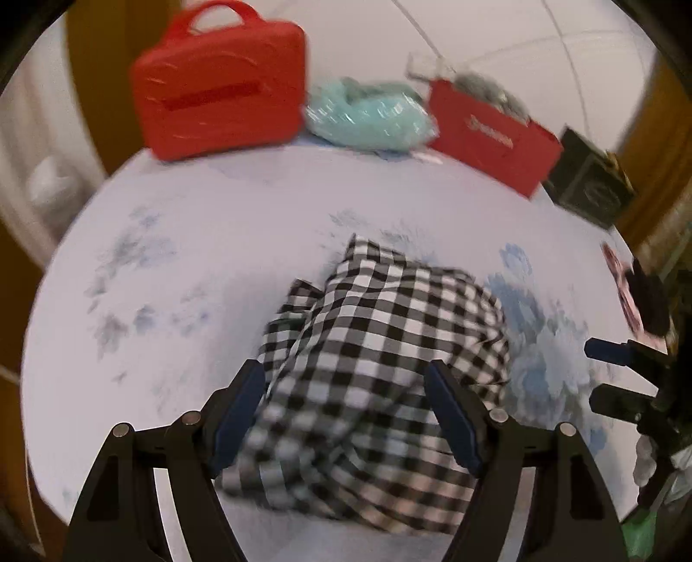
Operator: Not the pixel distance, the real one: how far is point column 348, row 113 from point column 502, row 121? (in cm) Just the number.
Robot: 29.6
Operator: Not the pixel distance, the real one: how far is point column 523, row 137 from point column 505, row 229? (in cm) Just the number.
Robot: 19.8
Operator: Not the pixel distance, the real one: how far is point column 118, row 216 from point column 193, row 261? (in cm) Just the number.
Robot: 22.5
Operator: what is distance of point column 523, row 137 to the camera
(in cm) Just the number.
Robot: 36.0
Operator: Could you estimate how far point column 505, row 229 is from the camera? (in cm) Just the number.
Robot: 41.6
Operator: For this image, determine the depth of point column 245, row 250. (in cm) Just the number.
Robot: 33.7
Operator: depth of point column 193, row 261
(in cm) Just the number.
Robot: 31.8
